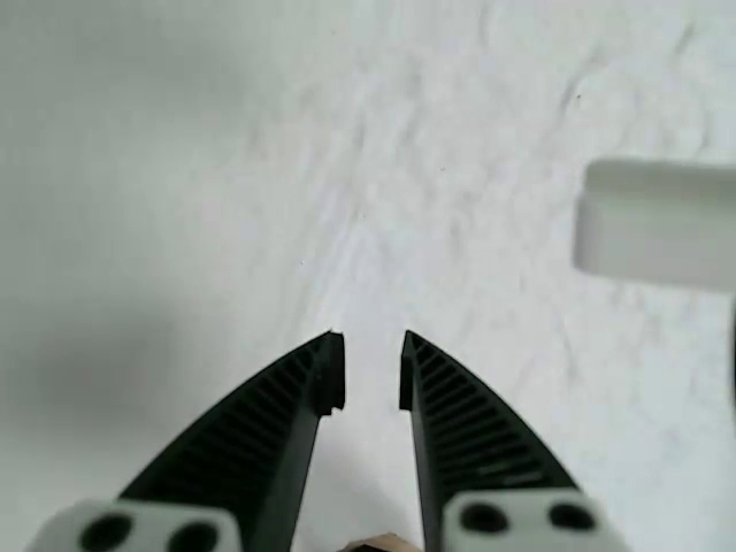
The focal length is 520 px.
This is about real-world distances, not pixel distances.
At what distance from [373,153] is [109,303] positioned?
129 millimetres

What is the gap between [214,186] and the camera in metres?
0.211

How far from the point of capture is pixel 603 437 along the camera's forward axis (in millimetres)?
234

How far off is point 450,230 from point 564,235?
0.153ft

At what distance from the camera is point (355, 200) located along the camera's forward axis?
21.1 centimetres

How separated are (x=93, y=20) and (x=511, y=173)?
0.560 ft

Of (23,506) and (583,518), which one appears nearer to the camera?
(583,518)

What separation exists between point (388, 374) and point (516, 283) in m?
0.068

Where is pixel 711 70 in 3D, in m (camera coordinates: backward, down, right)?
(-0.198, -0.079, 0.131)

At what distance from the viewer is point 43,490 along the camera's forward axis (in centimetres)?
24.5

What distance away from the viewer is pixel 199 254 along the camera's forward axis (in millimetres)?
217

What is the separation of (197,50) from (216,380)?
0.136 m

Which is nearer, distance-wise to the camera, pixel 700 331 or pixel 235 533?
pixel 235 533

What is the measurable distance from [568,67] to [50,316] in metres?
0.236

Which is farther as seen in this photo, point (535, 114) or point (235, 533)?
point (535, 114)

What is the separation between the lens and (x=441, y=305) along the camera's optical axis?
22.1 centimetres

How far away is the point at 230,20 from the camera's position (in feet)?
0.645

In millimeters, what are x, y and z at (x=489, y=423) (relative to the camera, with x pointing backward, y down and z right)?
(-97, 27, 22)

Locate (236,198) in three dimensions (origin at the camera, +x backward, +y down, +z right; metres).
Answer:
(-0.212, -0.032, -0.054)

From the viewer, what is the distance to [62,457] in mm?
241

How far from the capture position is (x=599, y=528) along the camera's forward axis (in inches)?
2.84
